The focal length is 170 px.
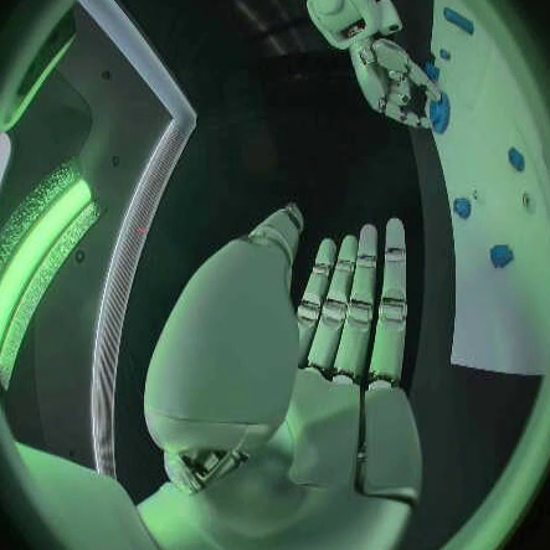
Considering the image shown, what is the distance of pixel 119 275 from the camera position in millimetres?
903

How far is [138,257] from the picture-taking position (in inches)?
39.17

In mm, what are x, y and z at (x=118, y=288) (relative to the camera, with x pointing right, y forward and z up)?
(-1124, 897, -88)

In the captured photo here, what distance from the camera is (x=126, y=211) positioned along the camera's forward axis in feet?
3.02

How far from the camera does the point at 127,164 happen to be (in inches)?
34.00

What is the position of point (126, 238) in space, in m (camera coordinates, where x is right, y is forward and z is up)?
(-1.083, 0.926, 0.203)

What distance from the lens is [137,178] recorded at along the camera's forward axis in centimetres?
95.5

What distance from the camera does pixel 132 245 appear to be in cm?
95.9

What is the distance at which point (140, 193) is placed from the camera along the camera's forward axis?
97.3 cm

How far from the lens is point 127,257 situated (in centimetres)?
93.8

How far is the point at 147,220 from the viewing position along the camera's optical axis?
1.02m
